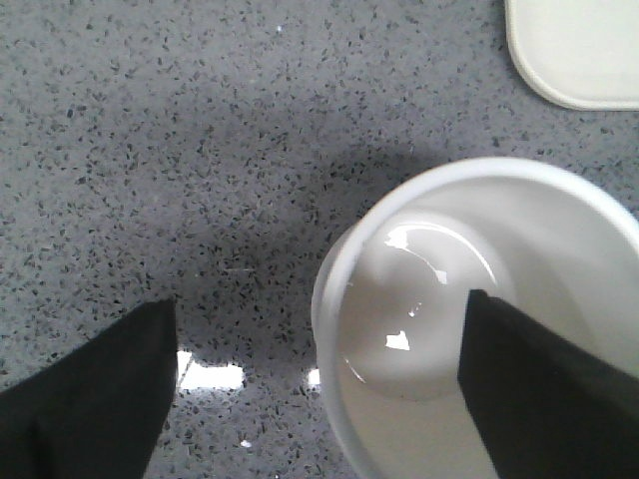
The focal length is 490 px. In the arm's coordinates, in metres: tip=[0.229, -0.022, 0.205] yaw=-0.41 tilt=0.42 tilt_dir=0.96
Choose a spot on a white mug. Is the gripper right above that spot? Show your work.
White mug: at (419, 288)
Where the gripper would land: (317, 356)
Gap right in the image ≈ 0.053 m
Gap up in the image ≈ 0.011 m
Image right, in the arm's axes = (cos(yaw), sin(yaw)) = (cos(-0.41), sin(-0.41)) = (0.917, -0.399)
Image up, in the arm's axes = (-sin(yaw), cos(yaw)) = (0.399, 0.917)
Move = gap right × image right + gap up × image up = 0.053 × (0.917, -0.399) + 0.011 × (0.399, 0.917) = (0.053, -0.011) m
Target = tip + move = (0.229, -0.022) + (0.053, -0.011) = (0.282, -0.033) m
Length of the move = √(0.053² + (-0.011)²) = 0.054 m
Lined up (within 0.02 m)? 0.054 ≥ 0.02, so no
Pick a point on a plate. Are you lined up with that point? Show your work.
Plate: at (579, 51)
Where the gripper would land: (317, 356)
Gap right in the image ≈ 0.122 m
Gap up in the image ≈ 0.117 m
Image right, in the arm's axes = (cos(yaw), sin(yaw)) = (cos(-0.41), sin(-0.41)) = (0.917, -0.399)
Image up, in the arm's axes = (-sin(yaw), cos(yaw)) = (0.399, 0.917)
Move = gap right × image right + gap up × image up = 0.122 × (0.917, -0.399) + 0.117 × (0.399, 0.917) = (0.159, 0.059) m
Target = tip + move = (0.229, -0.022) + (0.159, 0.059) = (0.388, 0.037) m
Length of the move = √(0.159² + 0.059²) = 0.170 m
Lined up (within 0.02 m)? 0.170 ≥ 0.02, so no
